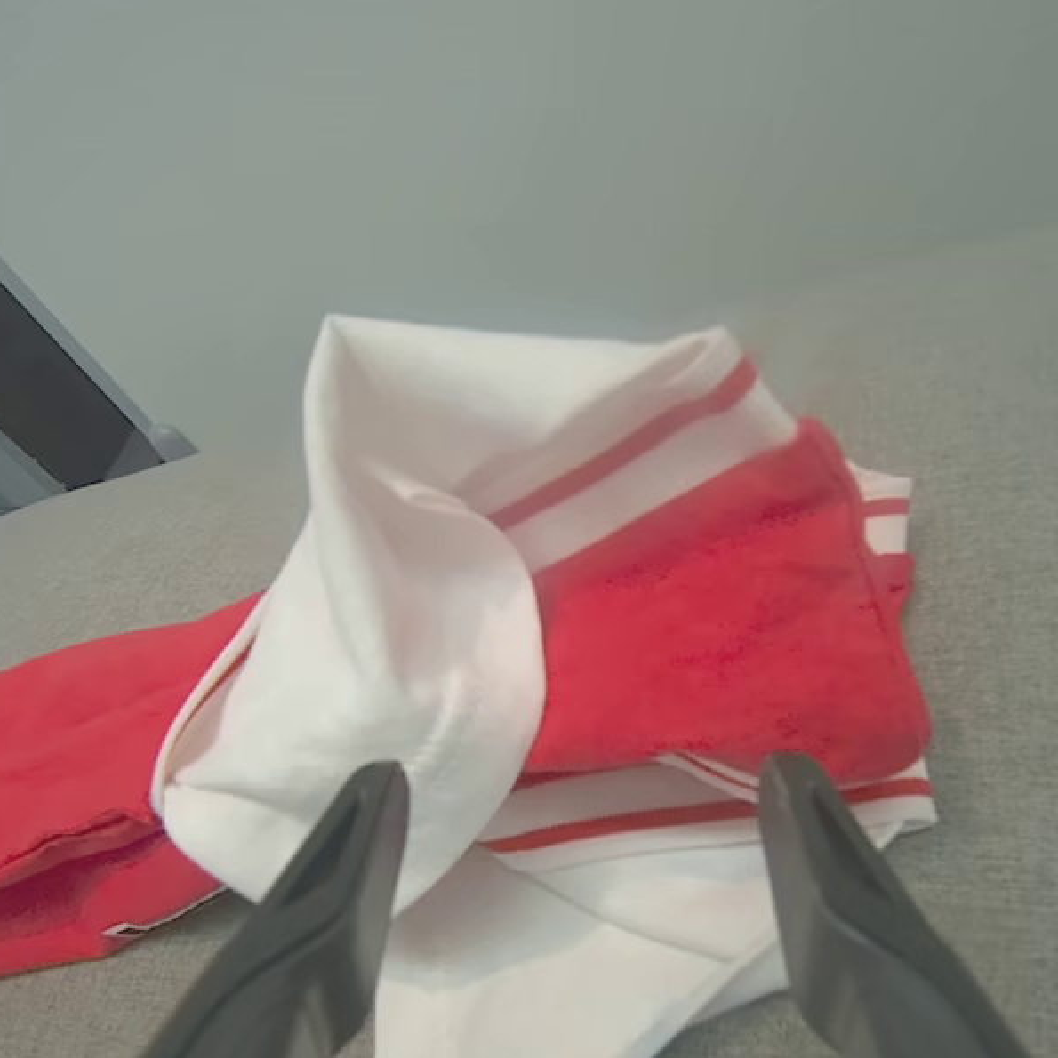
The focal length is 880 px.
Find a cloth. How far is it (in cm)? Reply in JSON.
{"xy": [578, 610], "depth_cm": 14.3}
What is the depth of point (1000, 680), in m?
0.168
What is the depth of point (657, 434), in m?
0.129
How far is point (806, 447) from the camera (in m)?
0.139
